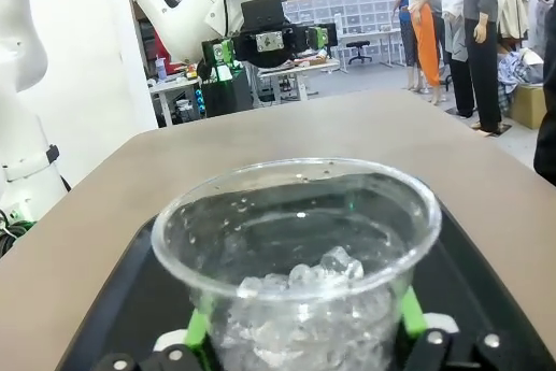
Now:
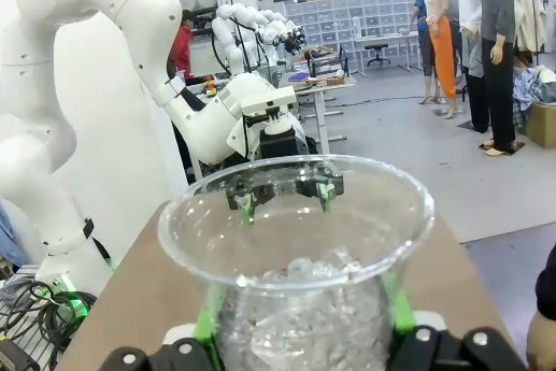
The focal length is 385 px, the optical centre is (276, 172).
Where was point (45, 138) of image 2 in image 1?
[15, 48]
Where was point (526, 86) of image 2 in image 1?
[510, 69]
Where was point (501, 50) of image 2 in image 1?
[485, 28]
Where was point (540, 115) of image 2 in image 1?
[526, 97]
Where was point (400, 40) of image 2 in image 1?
[382, 36]
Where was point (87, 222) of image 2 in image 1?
[52, 147]
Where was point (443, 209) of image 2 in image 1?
[433, 185]
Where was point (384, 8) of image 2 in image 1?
[365, 6]
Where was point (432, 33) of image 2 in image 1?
[414, 21]
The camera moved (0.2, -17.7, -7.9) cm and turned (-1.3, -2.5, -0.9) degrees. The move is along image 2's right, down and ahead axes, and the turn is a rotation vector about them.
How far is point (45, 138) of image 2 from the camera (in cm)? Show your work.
Match in image 1: (15, 48)
Lens distortion: too large to triangulate
Depth by eye ~ 65.7 cm
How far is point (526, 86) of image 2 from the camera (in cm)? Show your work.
Match in image 1: (510, 69)
Lens distortion: too large to triangulate
Depth by eye ~ 284.1 cm
